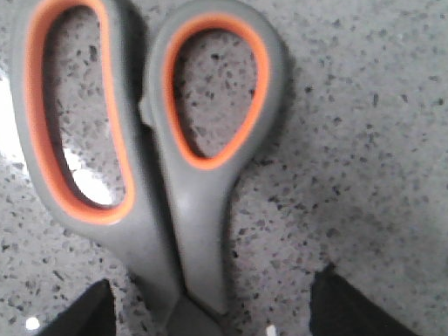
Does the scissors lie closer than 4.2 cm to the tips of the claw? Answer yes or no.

yes

